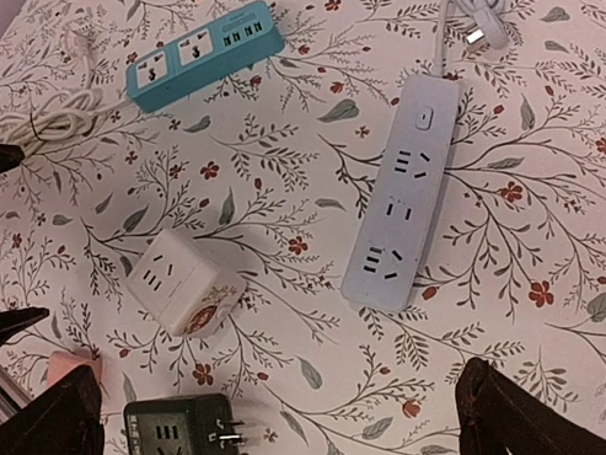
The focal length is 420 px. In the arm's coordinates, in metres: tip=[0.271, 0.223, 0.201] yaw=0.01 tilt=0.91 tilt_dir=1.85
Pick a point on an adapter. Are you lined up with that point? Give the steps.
Adapter: at (242, 37)
Going straight down, the gripper lands at: (370, 366)
Error right in the image ≈ -0.081 m
Error up in the image ≈ 0.278 m
Image right, in the arm's axes = (cos(yaw), sin(yaw)) = (cos(0.01), sin(0.01)) = (1.000, 0.010)
Image up, in the arm's axes = (-sin(yaw), cos(yaw)) = (-0.010, 1.000)
Move = error right * image right + error up * image up = -0.081 * (1.000, 0.010) + 0.278 * (-0.010, 1.000) = (-0.084, 0.277) m
Target = tip + move = (0.271, 0.223) + (-0.084, 0.277) = (0.187, 0.500) m
Length of the move = sqrt((-0.084)^2 + 0.277^2) = 0.289 m
Lined up (within 0.02 m)? 0.289 >= 0.02, so no
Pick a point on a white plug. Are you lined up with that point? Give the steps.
White plug: at (177, 283)
Going straight down, the gripper lands at: (370, 366)
Error right in the image ≈ -0.113 m
Error up in the image ≈ 0.057 m
Image right, in the arm's axes = (cos(yaw), sin(yaw)) = (cos(0.01), sin(0.01)) = (1.000, 0.010)
Image up, in the arm's axes = (-sin(yaw), cos(yaw)) = (-0.010, 1.000)
Move = error right * image right + error up * image up = -0.113 * (1.000, 0.010) + 0.057 * (-0.010, 1.000) = (-0.114, 0.056) m
Target = tip + move = (0.271, 0.223) + (-0.114, 0.056) = (0.157, 0.279) m
Length of the move = sqrt((-0.114)^2 + 0.056^2) = 0.127 m
Lined up (within 0.02 m)? 0.127 >= 0.02, so no
